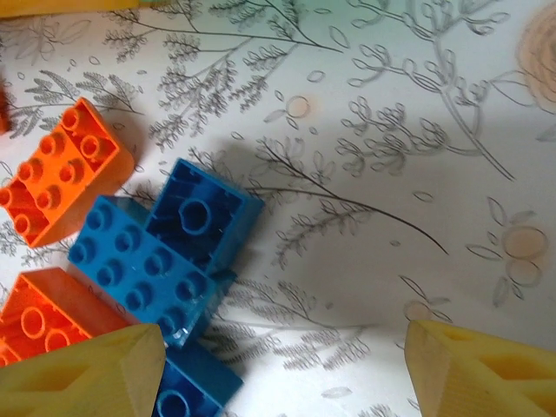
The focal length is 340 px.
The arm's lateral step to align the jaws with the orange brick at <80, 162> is 8.5 centimeters to the left.
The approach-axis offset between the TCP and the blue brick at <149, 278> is 3.7 centimeters.
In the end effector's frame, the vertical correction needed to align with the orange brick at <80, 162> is 2.9 centimeters up.
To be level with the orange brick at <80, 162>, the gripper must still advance 6.7 centimeters.
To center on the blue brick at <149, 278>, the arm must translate left.
